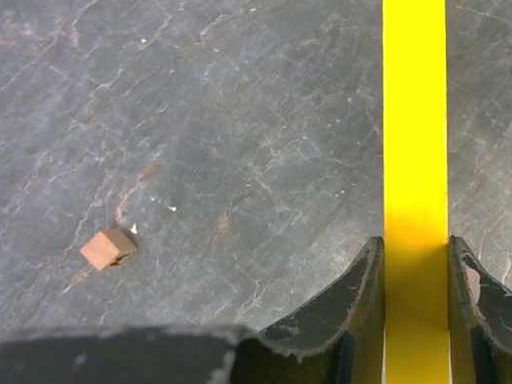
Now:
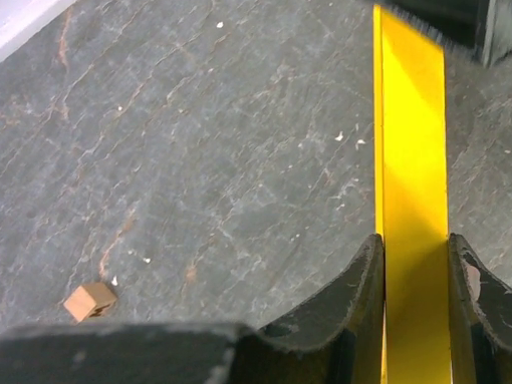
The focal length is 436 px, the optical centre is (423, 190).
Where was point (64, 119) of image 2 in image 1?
[74, 46]
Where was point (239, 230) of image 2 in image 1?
[279, 182]
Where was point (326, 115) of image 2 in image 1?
[378, 72]
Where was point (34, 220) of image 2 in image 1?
[35, 156]
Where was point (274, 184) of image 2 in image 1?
[319, 138]
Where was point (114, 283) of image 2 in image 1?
[134, 231]
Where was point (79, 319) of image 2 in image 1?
[99, 267]
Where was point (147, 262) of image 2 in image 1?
[172, 210]
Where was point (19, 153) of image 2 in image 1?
[15, 80]
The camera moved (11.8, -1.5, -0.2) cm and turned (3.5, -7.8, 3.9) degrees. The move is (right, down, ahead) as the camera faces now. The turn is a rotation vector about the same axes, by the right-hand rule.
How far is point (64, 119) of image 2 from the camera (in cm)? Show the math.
Same point in image 1: (74, 46)
Lens distortion: small
Corrected for the turn = (74, 46) rotated by (-3.5, 7.8, -3.9) degrees = (160, 106)
Disparity in x = 160 - 64 = 96 px
Pixels from centre = 160 - 423 = -263 px
Depth = (focal length · move right - pixels from centre · move ahead) / disparity = (436 · 11.8 - (-263) · (-0.2)) / 96 = (5144.8 - 52.6) / 96 = 5092.2 / 96 = 53.0 cm
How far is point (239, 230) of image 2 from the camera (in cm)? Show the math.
Same point in image 1: (279, 182)
Lens distortion: small
Corrected for the turn = (279, 182) rotated by (-3.5, 7.8, -3.9) degrees = (343, 216)
Disparity in x = 343 - 239 = 104 px
Pixels from centre = 343 - 423 = -80 px
Depth = (focal length · move right - pixels from centre · move ahead) / disparity = (436 · 11.8 - (-80) · (-0.2)) / 104 = (5144.8 - 16) / 104 = 5128.8 / 104 = 49.3 cm
